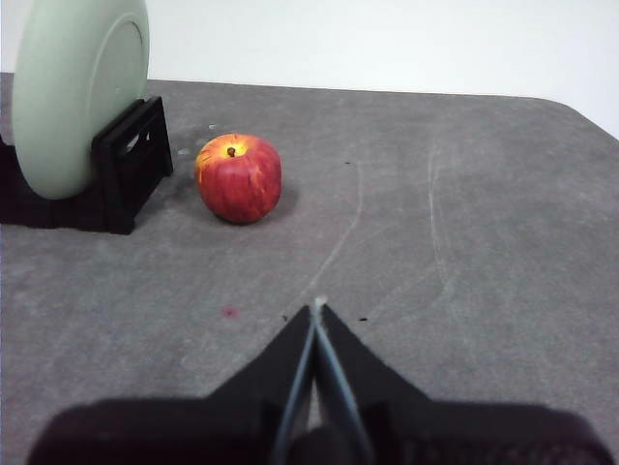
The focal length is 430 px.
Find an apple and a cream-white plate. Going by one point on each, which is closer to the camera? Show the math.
Apple: at (237, 165), depth ≈ 34.2 cm
Cream-white plate: at (82, 60), depth ≈ 28.1 cm
Compare the depths: 28.1 < 34.2
Closer: cream-white plate
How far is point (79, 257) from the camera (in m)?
0.330
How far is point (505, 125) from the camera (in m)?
0.615
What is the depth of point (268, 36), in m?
0.680
